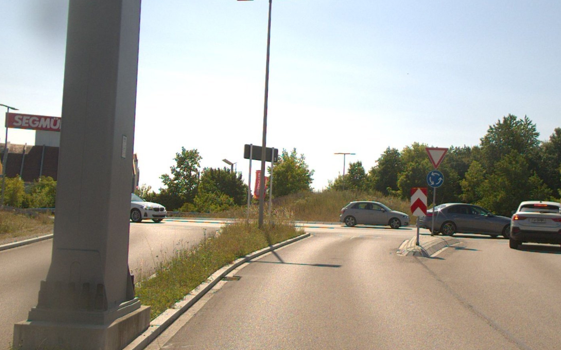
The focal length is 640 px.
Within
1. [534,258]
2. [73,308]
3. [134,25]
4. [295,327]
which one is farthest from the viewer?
[534,258]

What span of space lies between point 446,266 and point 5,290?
351 inches

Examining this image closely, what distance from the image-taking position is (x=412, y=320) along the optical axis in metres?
7.81

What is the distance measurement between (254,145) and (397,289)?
1383 cm

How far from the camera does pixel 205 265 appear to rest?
1086 cm

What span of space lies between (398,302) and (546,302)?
222 centimetres

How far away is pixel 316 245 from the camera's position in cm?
1900

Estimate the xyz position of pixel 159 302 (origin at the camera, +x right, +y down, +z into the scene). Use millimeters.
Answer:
(-1491, 1494, 7891)

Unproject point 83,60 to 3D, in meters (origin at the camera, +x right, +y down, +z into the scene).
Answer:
(-1.82, -1.00, 6.00)

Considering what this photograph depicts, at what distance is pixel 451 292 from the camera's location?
1018cm

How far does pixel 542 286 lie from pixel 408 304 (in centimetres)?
351

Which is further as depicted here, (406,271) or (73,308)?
(406,271)

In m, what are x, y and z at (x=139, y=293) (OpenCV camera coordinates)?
(-1.70, 1.37, 7.78)

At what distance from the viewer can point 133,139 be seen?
656 cm

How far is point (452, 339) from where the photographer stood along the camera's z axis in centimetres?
677

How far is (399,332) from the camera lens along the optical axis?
7106 mm

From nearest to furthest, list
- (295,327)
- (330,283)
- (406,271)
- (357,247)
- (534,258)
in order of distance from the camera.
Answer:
(295,327) → (330,283) → (406,271) → (534,258) → (357,247)

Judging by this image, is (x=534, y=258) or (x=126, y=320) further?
(x=534, y=258)

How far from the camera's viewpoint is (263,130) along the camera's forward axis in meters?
22.4

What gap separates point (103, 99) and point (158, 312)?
270 centimetres

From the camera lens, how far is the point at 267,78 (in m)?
22.6

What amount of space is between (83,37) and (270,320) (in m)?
3.68
